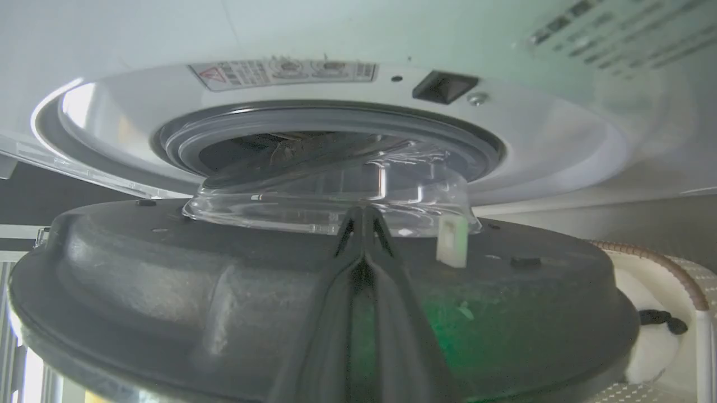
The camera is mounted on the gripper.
The spot at pixel (633, 218): less than 19 cm from camera? Answer yes or no.
Answer: no
Depth of the spot at pixel (641, 353) from the viewer? Answer in a sentence.
Answer: In this image, the depth of the spot at pixel (641, 353) is roughly 31.4 cm.
State how much farther from the camera the spot at pixel (582, 229) is than the spot at pixel (642, 225). Answer in a sentence.
Answer: Relative to the spot at pixel (642, 225), the spot at pixel (582, 229) is further back by 5.7 cm.
